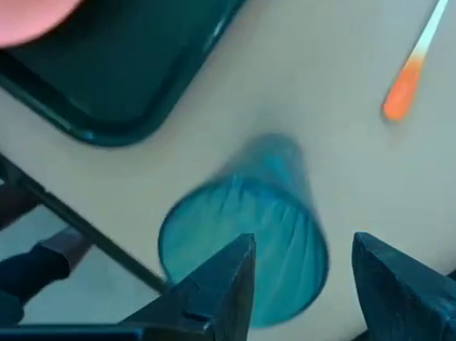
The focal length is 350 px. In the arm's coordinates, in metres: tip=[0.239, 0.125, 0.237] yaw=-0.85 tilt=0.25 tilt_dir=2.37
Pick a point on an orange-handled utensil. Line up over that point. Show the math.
Orange-handled utensil: at (402, 92)
Spot straight below the gripper: (356, 120)
Gap right in the picture ≈ 0.038 m
Gap up in the picture ≈ 0.027 m
Picture right, in the arm's axes = (cos(yaw), sin(yaw)) = (cos(-0.85), sin(-0.85)) = (0.660, -0.751)
Picture up, in the arm's axes = (-sin(yaw), cos(yaw)) = (0.751, 0.660)
Move = gap right · picture right + gap up · picture up = 0.038 · (0.660, -0.751) + 0.027 · (0.751, 0.660) = (0.045, -0.011) m
Goal = tip + move = (0.239, 0.125) + (0.045, -0.011) = (0.284, 0.114) m
Length of the move = √(0.045² + (-0.011)²) = 0.046 m
Lined up to begin with (within 0.02 m)? 0.046 ≥ 0.02, so no
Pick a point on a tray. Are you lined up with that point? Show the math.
Tray: at (102, 76)
Spot straight below the gripper: (356, 120)
Gap right in the picture ≈ -0.233 m
Gap up in the picture ≈ 0.038 m
Picture right, in the arm's axes = (cos(yaw), sin(yaw)) = (cos(-0.85), sin(-0.85)) = (0.660, -0.751)
Picture up, in the arm's axes = (-sin(yaw), cos(yaw)) = (0.751, 0.660)
Move = gap right · picture right + gap up · picture up = -0.233 · (0.660, -0.751) + 0.038 · (0.751, 0.660) = (-0.125, 0.200) m
Goal = tip + move = (0.239, 0.125) + (-0.125, 0.200) = (0.114, 0.325) m
Length of the move = √((-0.125)² + 0.200²) = 0.236 m
Lined up (within 0.02 m)? 0.236 ≥ 0.02, so no
